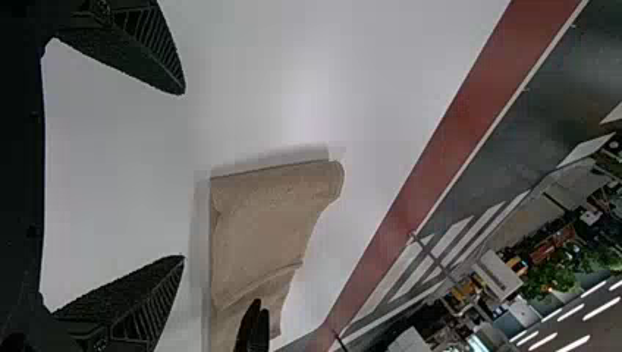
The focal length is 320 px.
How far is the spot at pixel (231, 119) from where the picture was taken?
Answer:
30.4 cm.
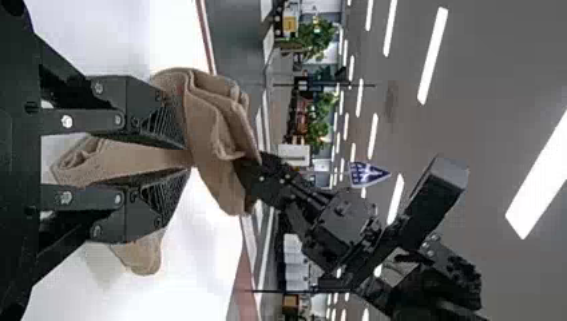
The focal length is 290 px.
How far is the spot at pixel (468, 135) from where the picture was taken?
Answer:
310.5 cm.
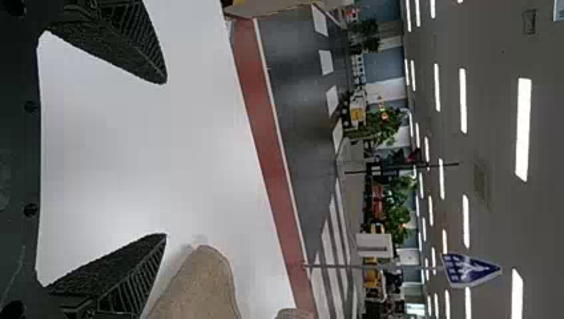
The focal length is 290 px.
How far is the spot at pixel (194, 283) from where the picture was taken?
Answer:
30.4 cm.
